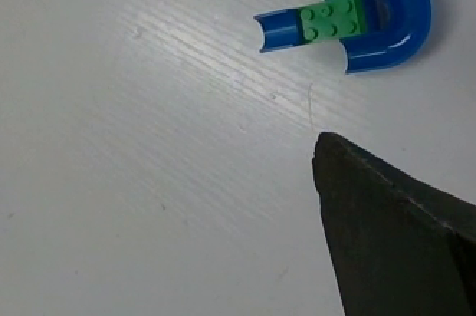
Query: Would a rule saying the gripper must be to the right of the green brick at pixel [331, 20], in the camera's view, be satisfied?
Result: No.
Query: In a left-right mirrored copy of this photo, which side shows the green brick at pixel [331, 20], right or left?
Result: Left.
